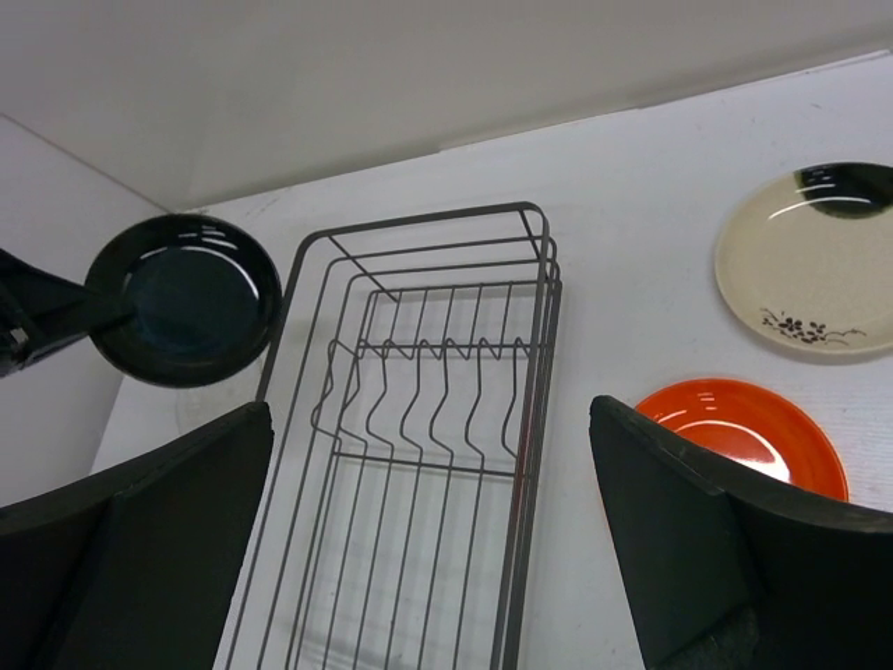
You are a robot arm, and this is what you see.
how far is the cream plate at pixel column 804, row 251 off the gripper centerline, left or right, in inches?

The side-to-side move that centers the gripper on the cream plate at pixel column 804, row 251 is 10.7 in to the right.

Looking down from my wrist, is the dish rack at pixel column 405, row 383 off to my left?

yep

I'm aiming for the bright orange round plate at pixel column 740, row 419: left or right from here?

The bright orange round plate at pixel column 740, row 419 lies to the gripper's right.

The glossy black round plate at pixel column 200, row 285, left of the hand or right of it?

From the hand's current position, the glossy black round plate at pixel column 200, row 285 is to the left.

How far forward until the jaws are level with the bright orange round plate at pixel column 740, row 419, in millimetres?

The fingertips would draw level with the bright orange round plate at pixel column 740, row 419 after a forward move of 121 mm.

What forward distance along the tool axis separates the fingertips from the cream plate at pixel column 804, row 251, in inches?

The along-axis distance from the fingertips to the cream plate at pixel column 804, row 251 works out to 9.0 in.

